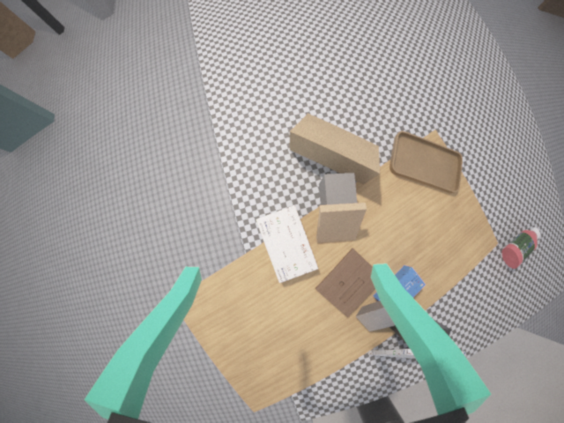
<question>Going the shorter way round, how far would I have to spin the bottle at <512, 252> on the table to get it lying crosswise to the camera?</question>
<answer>27 deg.</answer>
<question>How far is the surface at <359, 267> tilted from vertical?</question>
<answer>90 deg.</answer>
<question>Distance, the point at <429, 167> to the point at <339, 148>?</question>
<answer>21.8 centimeters.</answer>
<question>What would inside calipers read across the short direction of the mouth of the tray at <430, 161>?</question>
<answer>8.3 centimeters.</answer>
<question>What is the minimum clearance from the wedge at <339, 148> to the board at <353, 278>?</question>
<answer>11.9 centimeters.</answer>
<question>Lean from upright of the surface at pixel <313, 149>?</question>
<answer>0 deg.</answer>
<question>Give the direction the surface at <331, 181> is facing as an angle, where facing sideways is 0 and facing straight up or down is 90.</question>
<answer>90 deg.</answer>
